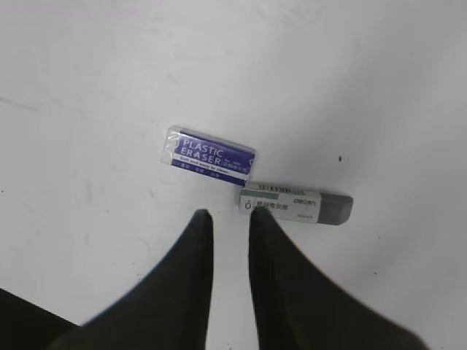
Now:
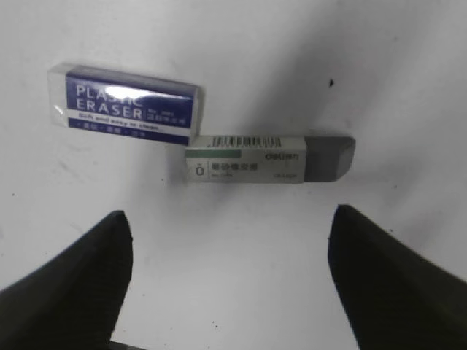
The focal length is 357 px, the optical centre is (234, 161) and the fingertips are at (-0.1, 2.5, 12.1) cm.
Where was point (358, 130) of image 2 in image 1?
[355, 193]
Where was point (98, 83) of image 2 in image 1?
[198, 139]
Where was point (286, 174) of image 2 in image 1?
[306, 215]
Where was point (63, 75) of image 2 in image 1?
[177, 132]
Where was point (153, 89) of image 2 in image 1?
[230, 147]
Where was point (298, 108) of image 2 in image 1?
[317, 172]
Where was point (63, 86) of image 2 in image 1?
[177, 139]
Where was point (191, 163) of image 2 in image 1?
[243, 199]
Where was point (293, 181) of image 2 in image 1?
[310, 221]
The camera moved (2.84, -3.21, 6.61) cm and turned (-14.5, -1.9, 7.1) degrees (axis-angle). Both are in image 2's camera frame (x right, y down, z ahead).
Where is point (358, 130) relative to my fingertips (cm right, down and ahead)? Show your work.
Match in image 1: (355, 193)
Lens distortion: small
Corrected for the turn = (355, 193) rotated by (14.5, 1.9, -7.1) degrees = (368, 86)
Shift in y = 86 - 130 = -44 px
Pixels from centre = 86 - 161 = -75 px
Depth = (focal length * move down - pixels from centre * move ahead) / shift = (357 * (-3.21) - (-75) * 6.61) / (-44) = (-1145.97 - (-495.75)) / (-44) = -650.22 / (-44) = 14.8 cm
Right of the camera = (x - centre x) * depth / focal length = (358 - 234) * 14.8 / 357 = 5.1 cm
Down from the camera = (y - centre y) * depth / focal length = (130 - 161) * 14.8 / 357 = -1.3 cm
Offset = (right, down, depth) - fingertips = (5.1, -1.3, 14.8) - (-0.1, 2.5, 12.1) = (5.2, -3.8, 2.7) cm
Would the fingertips close on that exact spot? no
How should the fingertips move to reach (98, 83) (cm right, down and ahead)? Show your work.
Match in image 1: (198, 139)
Lens distortion: small
Corrected for the turn = (198, 139) rotated by (14.5, 1.9, -7.1) degrees = (200, 49)
Shift in x = 200 - 98 = 102 px
Pixels from centre = 200 - 234 = -34 px
Depth = (focal length * move right - pixels from centre * move ahead) / shift = (357 * 2.84 - (-34) * 6.61) / 102 = (1013.88 - (-224.74)) / 102 = 1238.62 / 102 = 12.1 cm
Right of the camera = (x - centre x) * depth / focal length = (98 - 234) * 12.1 / 357 = -4.6 cm
Down from the camera = (y - centre y) * depth / focal length = (83 - 161) * 12.1 / 357 = -2.6 cm
Offset = (right, down, depth) - fingertips = (-4.6, -2.6, 12.1) - (-0.1, 2.5, 12.1) = (-4.5, -5.1, 0.0) cm
Would the fingertips close on that exact spot? no
